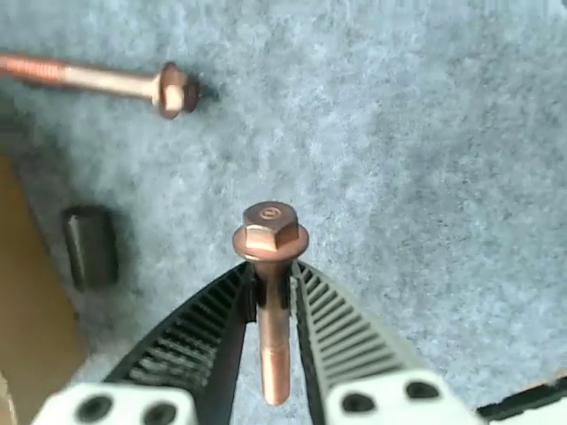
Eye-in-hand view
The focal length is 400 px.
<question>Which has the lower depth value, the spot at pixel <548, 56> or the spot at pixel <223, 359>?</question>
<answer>Should be the spot at pixel <223, 359>.</answer>
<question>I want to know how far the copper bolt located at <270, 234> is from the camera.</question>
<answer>Around 10.4 centimeters.</answer>
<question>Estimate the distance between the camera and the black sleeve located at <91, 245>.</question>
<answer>It's 16.3 centimeters away.</answer>
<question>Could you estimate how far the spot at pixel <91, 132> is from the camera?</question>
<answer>I'd estimate 16.0 centimeters.</answer>
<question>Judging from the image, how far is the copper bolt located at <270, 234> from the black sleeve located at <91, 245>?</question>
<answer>I get 9.6 centimeters.</answer>
